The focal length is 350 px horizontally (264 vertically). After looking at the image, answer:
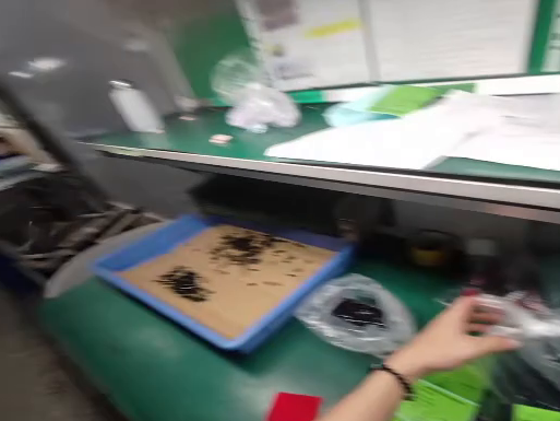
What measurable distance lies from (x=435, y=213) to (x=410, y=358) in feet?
1.549

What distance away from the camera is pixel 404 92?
1.622 feet

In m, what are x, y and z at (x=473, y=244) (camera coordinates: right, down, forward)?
(0.382, 0.089, 0.638)

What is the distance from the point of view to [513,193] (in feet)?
0.802

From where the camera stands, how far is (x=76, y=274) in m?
1.345

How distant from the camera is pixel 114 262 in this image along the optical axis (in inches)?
36.71

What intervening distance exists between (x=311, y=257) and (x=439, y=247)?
28.6 centimetres

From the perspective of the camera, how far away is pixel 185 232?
1.036m

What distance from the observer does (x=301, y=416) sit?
462 millimetres

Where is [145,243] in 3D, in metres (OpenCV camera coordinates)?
(-0.359, 0.121, 0.995)

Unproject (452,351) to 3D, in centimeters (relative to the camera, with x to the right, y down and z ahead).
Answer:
(18.2, 19.8, 33.4)

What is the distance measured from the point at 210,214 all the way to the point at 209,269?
8.78 inches

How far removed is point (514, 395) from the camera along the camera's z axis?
0.377 meters

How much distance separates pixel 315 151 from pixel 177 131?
1.950ft

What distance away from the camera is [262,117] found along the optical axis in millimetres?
585

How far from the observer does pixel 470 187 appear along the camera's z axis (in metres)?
0.262
